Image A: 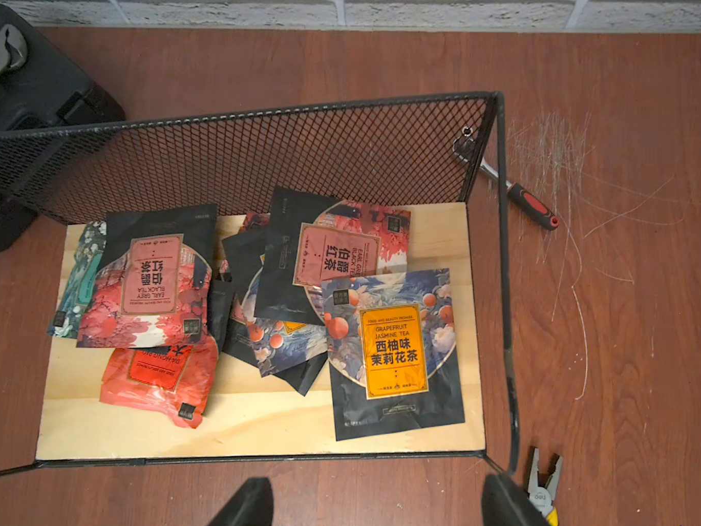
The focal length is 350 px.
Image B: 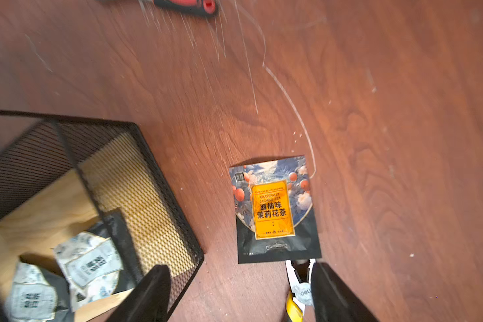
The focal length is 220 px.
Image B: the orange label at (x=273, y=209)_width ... 3.6 centimetres
